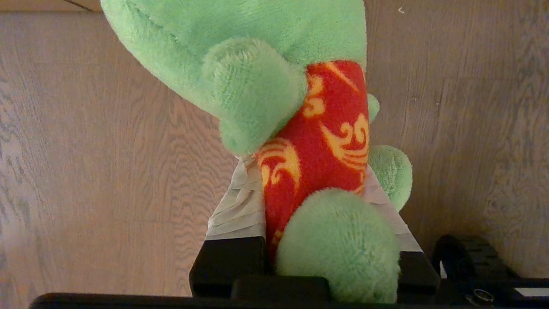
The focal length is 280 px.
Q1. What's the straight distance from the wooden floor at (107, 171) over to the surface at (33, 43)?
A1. 29.5cm

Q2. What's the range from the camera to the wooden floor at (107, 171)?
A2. 62.0cm

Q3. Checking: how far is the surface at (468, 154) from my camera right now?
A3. 58.1cm

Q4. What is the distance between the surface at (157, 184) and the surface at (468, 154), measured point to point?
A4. 67.7cm

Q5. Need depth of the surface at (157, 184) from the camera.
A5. 62.2cm

